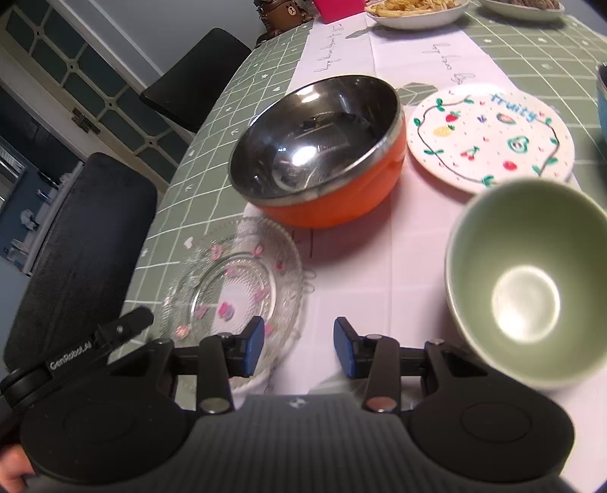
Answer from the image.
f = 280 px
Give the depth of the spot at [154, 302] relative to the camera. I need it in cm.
Around 28.0 cm.
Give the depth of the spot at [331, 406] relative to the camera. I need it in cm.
Around 5.6 cm.
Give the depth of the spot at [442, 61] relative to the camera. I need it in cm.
Around 25.4 cm.
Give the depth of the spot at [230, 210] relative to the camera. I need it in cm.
Around 28.9 cm.
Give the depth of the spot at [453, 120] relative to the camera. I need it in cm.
Around 20.1 cm.
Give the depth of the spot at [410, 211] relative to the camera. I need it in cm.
Around 18.7 cm.
